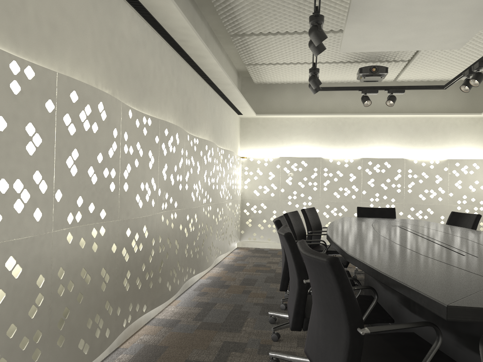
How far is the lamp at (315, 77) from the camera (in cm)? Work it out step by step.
Edges: (312, 66), (316, 91)
Physical size ~ 24.1 cm
Size in the image = sqrt((316 - 312)**2 + (91 - 66)**2) = 25 px
Focal length ~ 420 px
Distance = focal length * physical size / size in the image = 420 * 24.1 / 25 = 404.9 cm
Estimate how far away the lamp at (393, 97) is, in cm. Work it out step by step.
Edges: (387, 91), (405, 91)
Physical size ~ 19.6 cm
Size in the image = 405 - 387 = 18 px
Distance = focal length * physical size / size in the image = 420 * 19.6 / 18 = 457.3 cm
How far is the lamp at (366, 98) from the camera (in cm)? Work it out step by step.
Edges: (366, 89), (366, 107)
Physical size ~ 19.6 cm
Size in the image = 107 - 89 = 18 px
Distance = focal length * physical size / size in the image = 420 * 19.6 / 18 = 457.3 cm
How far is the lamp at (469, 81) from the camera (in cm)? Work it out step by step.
Edges: (478, 70), (465, 92)
Physical size ~ 23.9 cm
Size in the image = sqrt((478 - 465)**2 + (92 - 70)**2) = 26 px
Distance = focal length * physical size / size in the image = 420 * 23.9 / 26 = 386.1 cm
